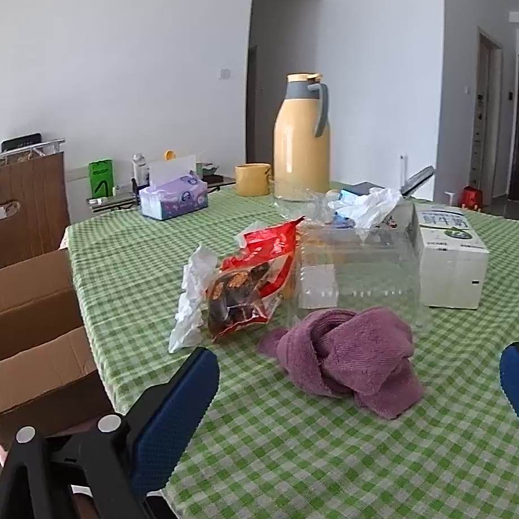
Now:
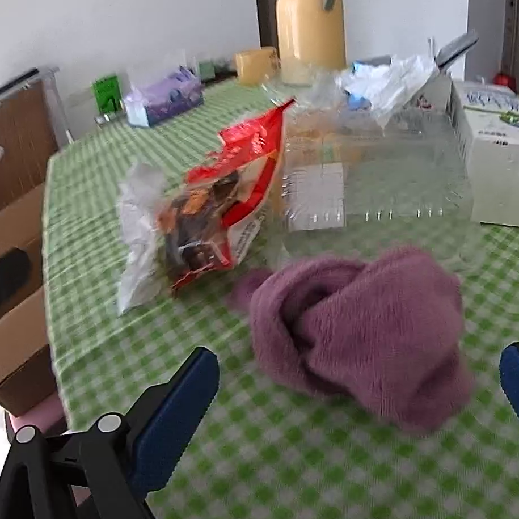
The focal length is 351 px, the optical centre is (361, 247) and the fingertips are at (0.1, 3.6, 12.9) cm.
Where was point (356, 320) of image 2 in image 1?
[353, 337]
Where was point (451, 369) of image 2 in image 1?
[406, 375]
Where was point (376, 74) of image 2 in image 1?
[359, 201]
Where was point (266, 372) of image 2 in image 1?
[293, 383]
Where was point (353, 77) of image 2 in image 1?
[342, 203]
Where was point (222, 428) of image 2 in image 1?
[259, 418]
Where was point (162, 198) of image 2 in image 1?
[212, 275]
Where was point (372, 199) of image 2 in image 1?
[354, 287]
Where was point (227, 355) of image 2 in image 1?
[260, 378]
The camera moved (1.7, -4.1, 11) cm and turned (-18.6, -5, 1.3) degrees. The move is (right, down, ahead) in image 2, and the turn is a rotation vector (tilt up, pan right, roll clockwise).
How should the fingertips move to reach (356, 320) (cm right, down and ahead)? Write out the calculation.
Match in image 1: (353, 337)
Lens distortion: small
With the camera's turn undone = (353, 337) rotated by (18.6, 5, -1.3) degrees = (384, 221)
Parallax in y = 221 - 320 = -99 px
Pixels from centre = 221 - 247 = -26 px
Depth = (focal length · move down - pixels from centre · move ahead) / parallax = (351 · (-4.1) - (-26) · 11) / (-99) = (-1439.1 - (-286)) / (-99) = -1153.1 / (-99) = 11.6 cm
Right of the camera = (x - centre x) · depth / focal length = (356 - 361) · 11.6 / 351 = -0.2 cm
Down from the camera = (y - centre y) · depth / focal length = (320 - 247) · 11.6 / 351 = 2.4 cm
From the fingertips = (right, down, depth) - fingertips = (-0.2, 2.4, 11.6) - (0.1, 3.6, 12.9) = (-0.3, -1.2, -1.3) cm
If I closed now, would that point be between the fingertips? maybe
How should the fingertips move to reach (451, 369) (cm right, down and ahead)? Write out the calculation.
Match in image 1: (406, 375)
Lens distortion: small
With the camera's turn undone = (406, 375) rotated by (18.6, 5, -1.3) degrees = (436, 255)
Parallax in y = 255 - 369 = -114 px
Pixels from centre = 255 - 247 = 8 px
Depth = (focal length · move down - pixels from centre · move ahead) / parallax = (351 · (-4.1) - 8 · 11) / (-114) = (-1439.1 - 88) / (-114) = -1527.1 / (-114) = 13.4 cm
Right of the camera ≈ 3.7 cm
Down from the camera ≈ 5.0 cm
From the fingertips = (right, down, depth) - fingertips = (3.7, 5.0, 13.4) - (0.1, 3.6, 12.9) = (3.6, 1.4, 0.5) cm
If I closed now, would that point be between the fingertips? maybe
